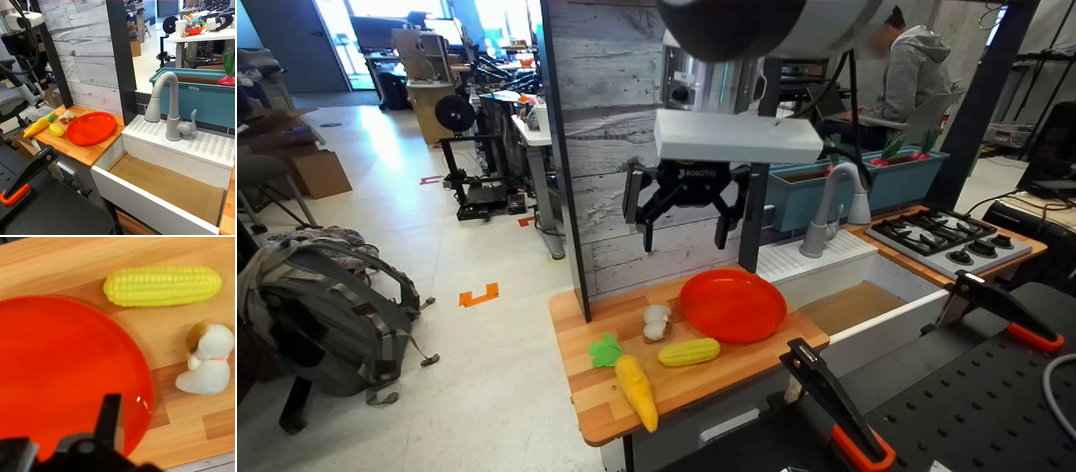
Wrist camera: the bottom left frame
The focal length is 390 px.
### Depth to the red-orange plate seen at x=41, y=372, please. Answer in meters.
approx. 0.349 m

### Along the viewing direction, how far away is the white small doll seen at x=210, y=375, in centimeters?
approx. 32.8 cm

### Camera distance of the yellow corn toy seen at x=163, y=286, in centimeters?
approx. 30.1 cm

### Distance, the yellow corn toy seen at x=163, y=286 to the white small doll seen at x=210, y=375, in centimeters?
approx. 8.4 cm

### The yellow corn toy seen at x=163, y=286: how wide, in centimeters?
approx. 3.0 cm

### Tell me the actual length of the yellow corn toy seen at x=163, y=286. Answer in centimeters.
approx. 9.4 cm

